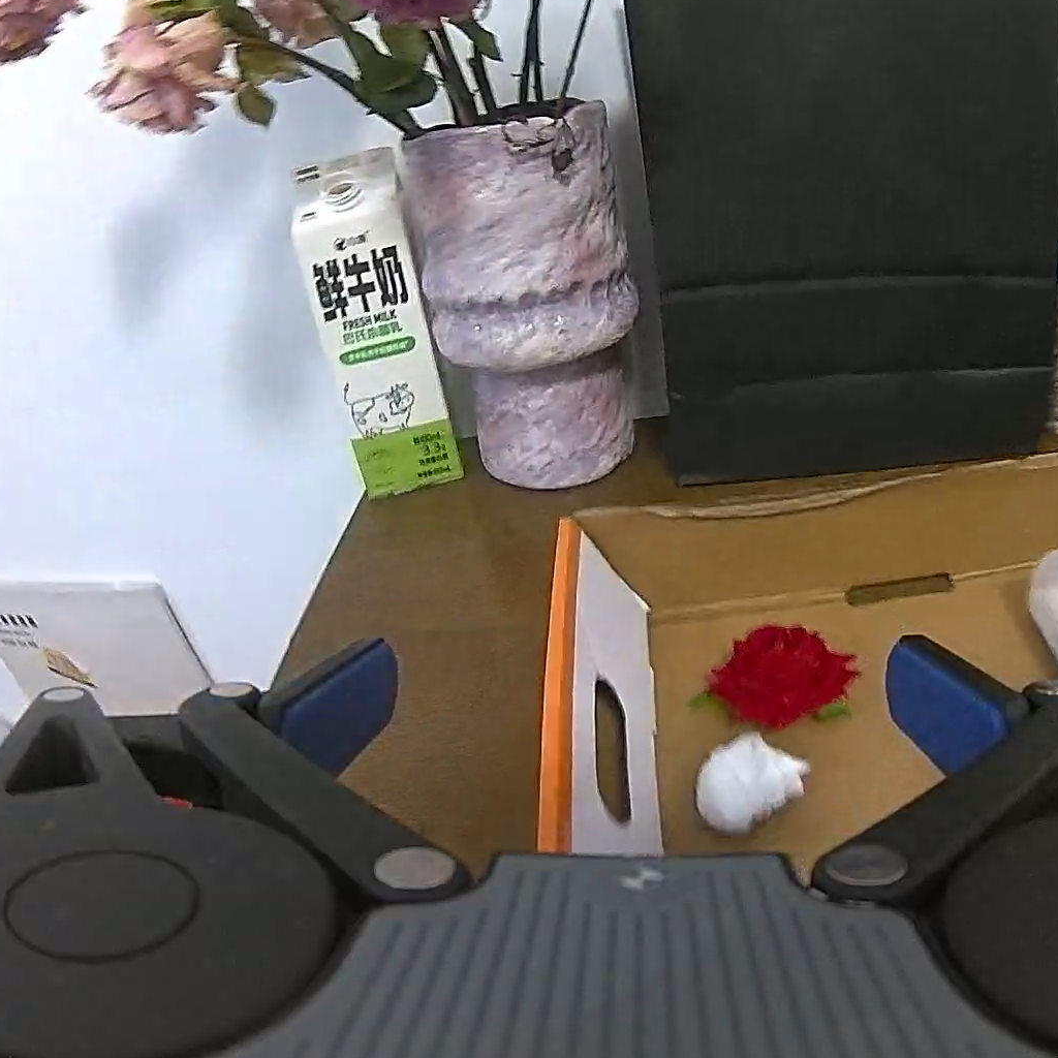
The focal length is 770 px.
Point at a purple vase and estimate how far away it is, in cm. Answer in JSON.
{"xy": [526, 281], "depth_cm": 43.4}
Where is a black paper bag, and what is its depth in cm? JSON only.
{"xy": [853, 122], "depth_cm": 40.3}
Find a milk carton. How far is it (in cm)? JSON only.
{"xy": [348, 225], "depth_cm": 44.9}
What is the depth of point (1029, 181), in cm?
40.2
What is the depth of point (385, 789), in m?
0.32
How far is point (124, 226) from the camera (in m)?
0.54
